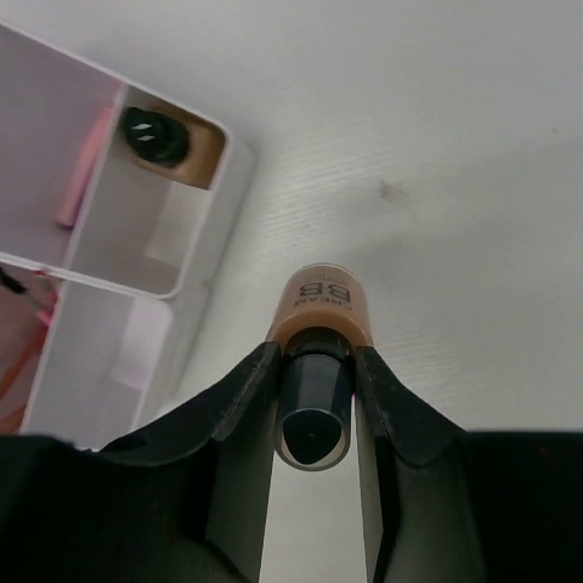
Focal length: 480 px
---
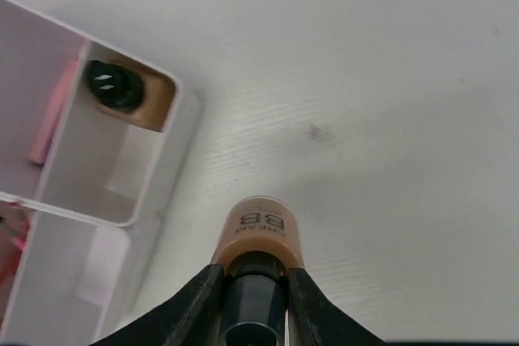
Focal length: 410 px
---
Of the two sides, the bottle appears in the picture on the left.
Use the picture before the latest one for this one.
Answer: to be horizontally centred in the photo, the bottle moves right.
